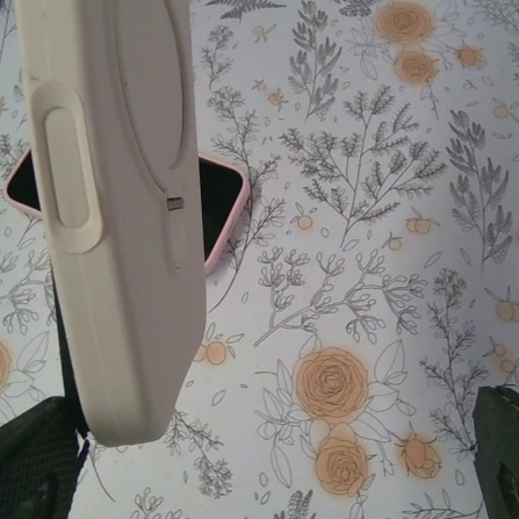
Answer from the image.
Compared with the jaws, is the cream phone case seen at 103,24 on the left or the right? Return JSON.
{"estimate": "left"}
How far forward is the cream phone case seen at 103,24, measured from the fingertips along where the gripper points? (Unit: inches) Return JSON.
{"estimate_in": 0.7}
